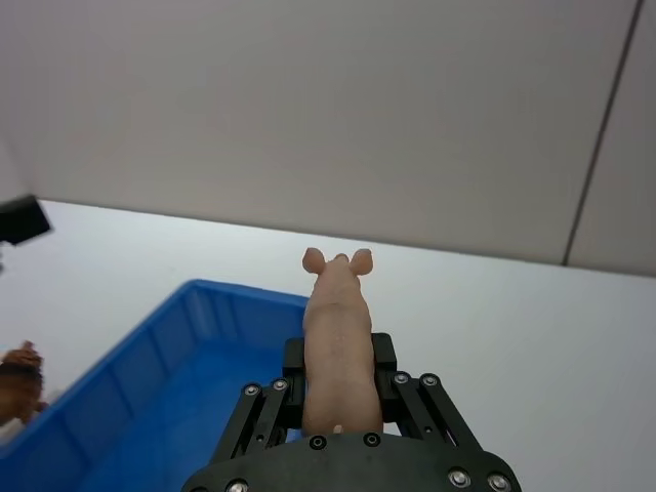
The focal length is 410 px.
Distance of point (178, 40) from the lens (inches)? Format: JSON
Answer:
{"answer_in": 21.4}
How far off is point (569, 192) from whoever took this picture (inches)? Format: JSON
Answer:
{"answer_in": 18.4}
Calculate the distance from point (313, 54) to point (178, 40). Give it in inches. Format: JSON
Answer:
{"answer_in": 7.7}
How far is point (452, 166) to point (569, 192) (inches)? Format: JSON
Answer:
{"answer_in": 5.3}
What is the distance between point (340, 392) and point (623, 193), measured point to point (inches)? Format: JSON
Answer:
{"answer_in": 18.2}
